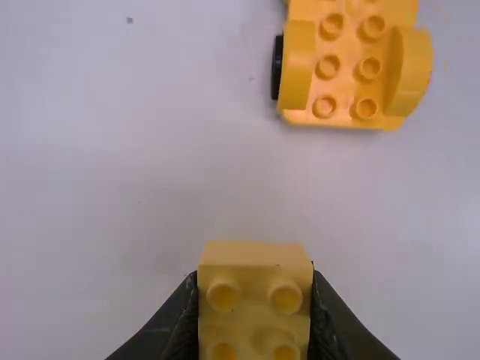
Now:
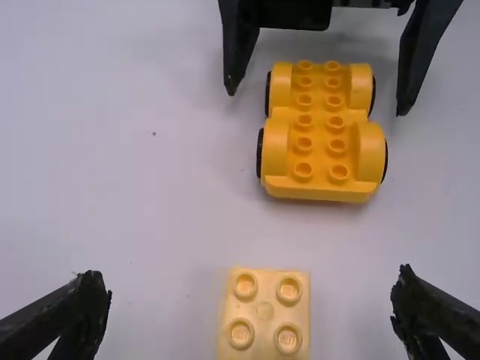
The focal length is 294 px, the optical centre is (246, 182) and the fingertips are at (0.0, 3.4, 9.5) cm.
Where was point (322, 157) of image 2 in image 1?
[349, 82]
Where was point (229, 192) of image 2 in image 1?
[240, 110]
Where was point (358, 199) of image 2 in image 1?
[381, 129]
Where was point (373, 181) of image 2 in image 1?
[404, 115]
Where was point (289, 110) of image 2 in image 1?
[315, 3]
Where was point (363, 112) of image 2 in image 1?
[412, 12]
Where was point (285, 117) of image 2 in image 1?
[310, 22]
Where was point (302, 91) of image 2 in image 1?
out of view
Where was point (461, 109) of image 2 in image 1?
out of view
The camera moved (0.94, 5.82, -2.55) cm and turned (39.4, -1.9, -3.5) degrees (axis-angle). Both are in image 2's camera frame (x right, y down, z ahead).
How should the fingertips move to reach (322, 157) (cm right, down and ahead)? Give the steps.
Same point in image 1: (349, 82)
Lens distortion: small
Without the rotation = (349, 82) rotated by (-39.4, 1.9, 3.5) degrees = (362, 300)
Disparity in y = 300 - 157 = 143 px
Pixels from centre = 300 - 182 = 118 px
Depth = (focal length · move down - pixels from centre · move ahead) / disparity = (294 · 5.82 - 118 · (-2.55)) / 143 = (1711.08 - (-300.9)) / 143 = 2011.98 / 143 = 14.1 cm
Right of the camera = (x - centre x) · depth / focal length = (322 - 246) · 14.1 / 294 = 3.6 cm
Down from the camera = (y - centre y) · depth / focal length = (157 - 182) · 14.1 / 294 = -1.2 cm
From the fingertips = (right, down, depth) - fingertips = (3.6, -1.2, 14.1) - (0.0, 3.4, 9.5) = (3.6, -4.6, 4.6) cm
Between the fingers? no
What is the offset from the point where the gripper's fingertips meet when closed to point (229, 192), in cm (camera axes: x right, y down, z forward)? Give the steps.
Same point in image 1: (240, 110)
Lens distortion: small
Without the rotation = (240, 110) rotated by (-39.4, 1.9, 3.5) degrees = (248, 323)
Disparity in y = 323 - 192 = 131 px
Pixels from centre = 323 - 182 = 141 px
Depth = (focal length · move down - pixels from centre · move ahead) / disparity = (294 · 5.82 - 141 · (-2.55)) / 131 = (1711.08 - (-359.55)) / 131 = 2070.63 / 131 = 15.8 cm
Right of the camera = (x - centre x) · depth / focal length = (229 - 246) · 15.8 / 294 = -0.9 cm
Down from the camera = (y - centre y) · depth / focal length = (192 - 182) · 15.8 / 294 = 0.5 cm
From the fingertips = (right, down, depth) - fingertips = (-0.9, 0.5, 15.8) - (0.0, 3.4, 9.5) = (-0.9, -2.9, 6.3) cm
Between the fingers? no
